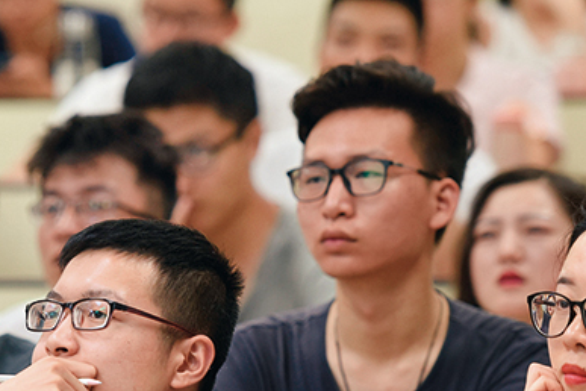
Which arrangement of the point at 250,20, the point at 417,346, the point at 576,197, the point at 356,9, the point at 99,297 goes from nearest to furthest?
the point at 99,297 → the point at 417,346 → the point at 576,197 → the point at 356,9 → the point at 250,20

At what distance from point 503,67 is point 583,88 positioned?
0.86m

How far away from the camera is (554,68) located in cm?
900

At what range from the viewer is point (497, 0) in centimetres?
977

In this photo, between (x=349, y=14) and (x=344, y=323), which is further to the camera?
(x=349, y=14)

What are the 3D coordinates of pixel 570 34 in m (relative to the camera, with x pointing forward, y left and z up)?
(8.95, -0.93, 0.54)

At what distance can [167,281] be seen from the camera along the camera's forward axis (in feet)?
11.2

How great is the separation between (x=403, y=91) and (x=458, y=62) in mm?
3357

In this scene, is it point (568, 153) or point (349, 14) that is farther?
point (568, 153)

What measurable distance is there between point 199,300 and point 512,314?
2110 millimetres

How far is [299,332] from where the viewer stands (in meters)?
4.73

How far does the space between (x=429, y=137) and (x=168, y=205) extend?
830mm

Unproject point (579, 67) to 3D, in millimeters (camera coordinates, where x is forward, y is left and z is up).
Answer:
(8914, -952, 425)

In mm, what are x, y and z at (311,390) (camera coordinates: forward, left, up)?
(4552, -31, -333)

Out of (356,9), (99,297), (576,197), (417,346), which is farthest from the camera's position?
(356,9)

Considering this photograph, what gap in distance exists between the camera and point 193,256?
3469mm

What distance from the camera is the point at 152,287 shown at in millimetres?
3388

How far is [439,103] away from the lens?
188 inches

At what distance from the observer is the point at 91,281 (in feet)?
11.1

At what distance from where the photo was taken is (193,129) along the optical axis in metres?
6.01

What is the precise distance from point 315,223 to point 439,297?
285 millimetres

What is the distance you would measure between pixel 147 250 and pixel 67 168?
1874mm

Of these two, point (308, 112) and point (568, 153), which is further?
point (568, 153)
